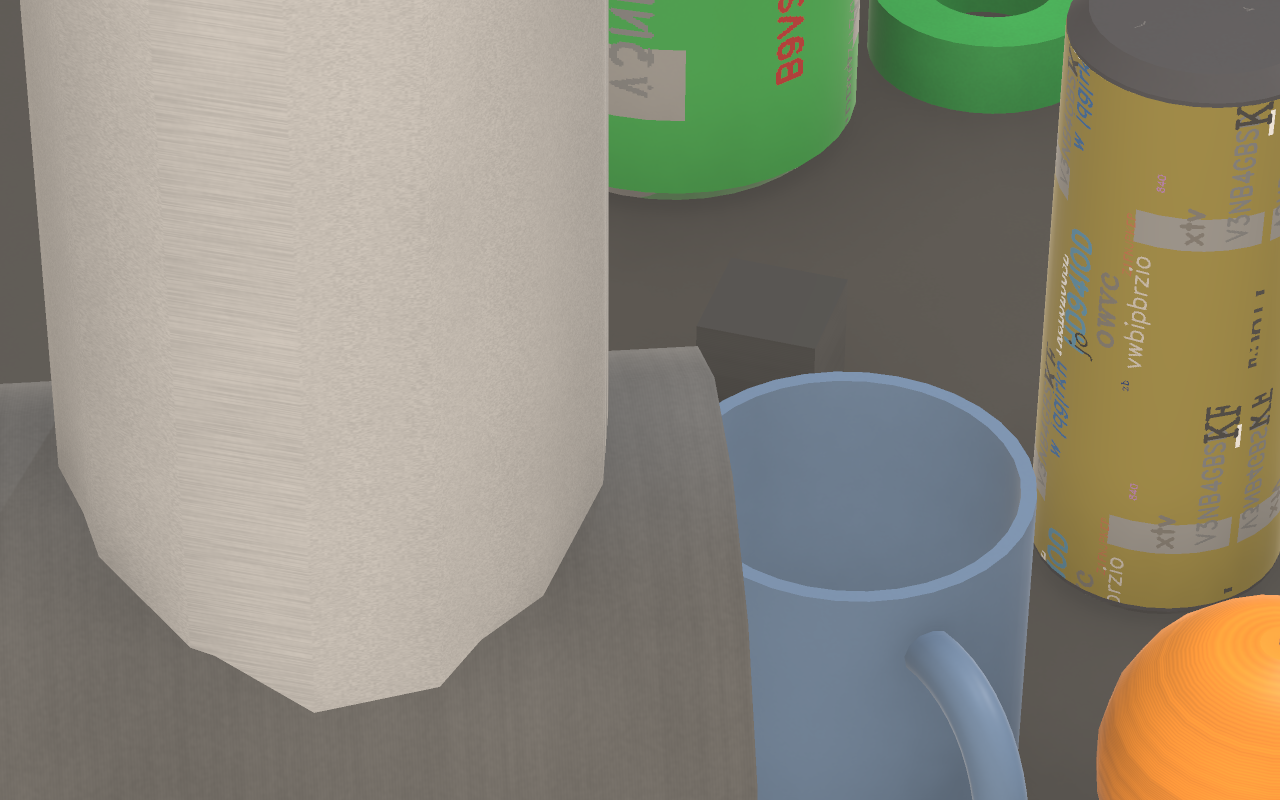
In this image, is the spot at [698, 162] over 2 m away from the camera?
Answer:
No.
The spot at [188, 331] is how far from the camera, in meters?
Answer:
0.581 m.
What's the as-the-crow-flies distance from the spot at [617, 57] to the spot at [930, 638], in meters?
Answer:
0.240 m.
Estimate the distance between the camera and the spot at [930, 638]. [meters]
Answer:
0.872 m.
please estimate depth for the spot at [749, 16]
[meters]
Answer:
1.065 m.
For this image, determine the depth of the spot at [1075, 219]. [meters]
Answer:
0.932 m.
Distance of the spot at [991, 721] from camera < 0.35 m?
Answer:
No.
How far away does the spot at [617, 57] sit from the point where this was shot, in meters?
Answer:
1.070 m.
